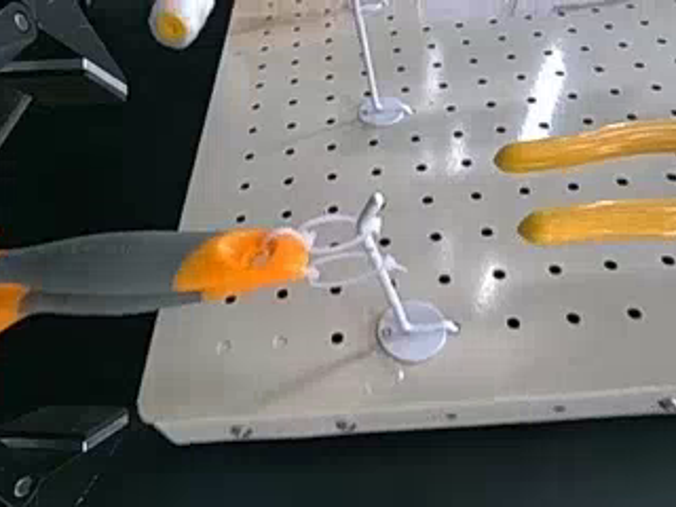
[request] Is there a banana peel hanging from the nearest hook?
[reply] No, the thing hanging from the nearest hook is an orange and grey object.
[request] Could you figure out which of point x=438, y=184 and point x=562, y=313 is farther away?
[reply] point x=438, y=184
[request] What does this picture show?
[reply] It shows a pegboard with hooks, an orange and grey item on one of them, and two yellow-orange pieces to the right.
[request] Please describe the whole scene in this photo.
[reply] A pale pegboard with rows of small holes fills most of the view, with metal hooks on round bases fixed to it. An orange and grey object hangs from the nearest hook by thin white loops, and two long yellow-orange pieces are on the right. The area around the board is dark, and black gripper parts show at the left edge.
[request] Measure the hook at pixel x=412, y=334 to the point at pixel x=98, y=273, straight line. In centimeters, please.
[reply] 13.9
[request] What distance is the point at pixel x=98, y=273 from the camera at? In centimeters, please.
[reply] 15.5
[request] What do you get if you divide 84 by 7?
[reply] Dividing 84 by 7 gives 12.
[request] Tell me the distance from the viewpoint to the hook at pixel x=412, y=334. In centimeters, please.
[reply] 22.2
